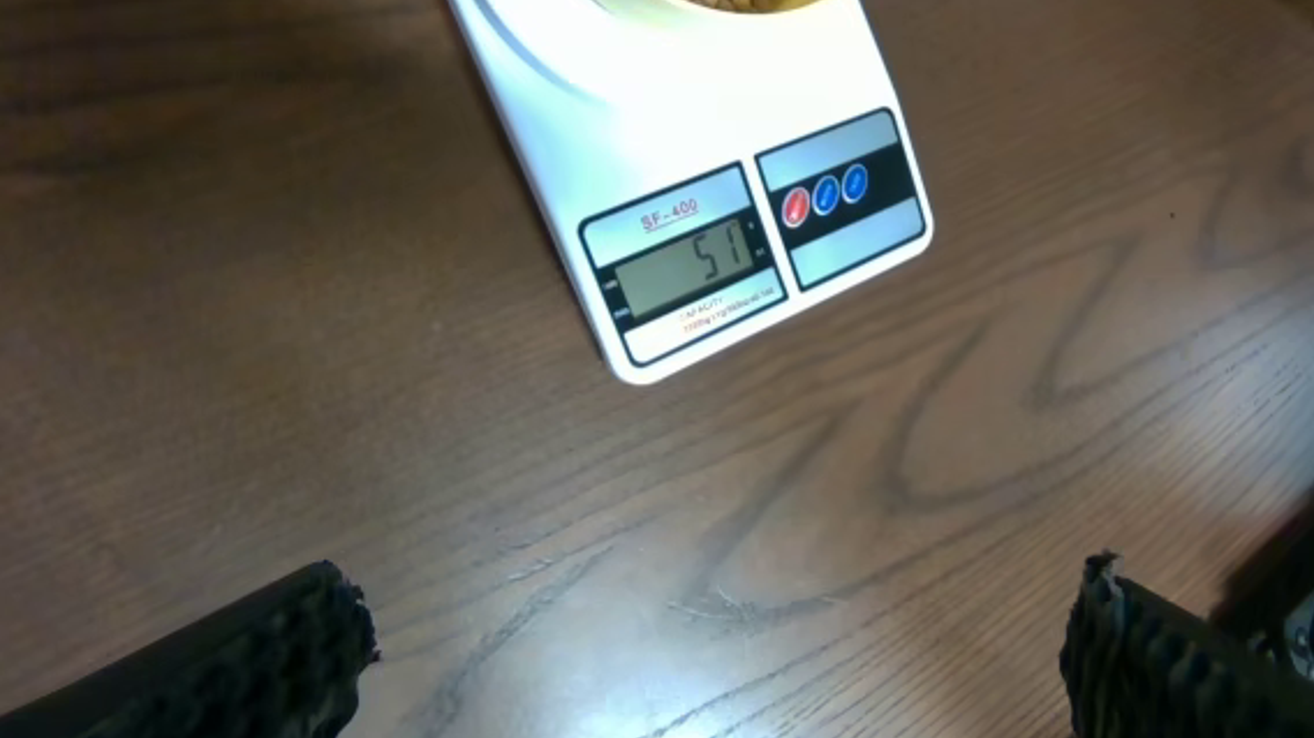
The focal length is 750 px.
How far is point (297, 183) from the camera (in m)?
0.243
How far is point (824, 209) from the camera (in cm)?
29.6
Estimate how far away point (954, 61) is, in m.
0.348
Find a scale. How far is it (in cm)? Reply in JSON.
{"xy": [713, 151], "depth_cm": 27.5}
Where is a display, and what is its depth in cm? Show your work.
Pixel: (704, 257)
Edge pixels: (625, 292), (746, 240)
Span in the image = √((746 - 625)² + (292 - 240)²) = 132 px
Real span ≈ 5.0 cm
Distance from the camera = focal length · real span / span in the image = 750 · 5.0 / 132 = 28.4 cm
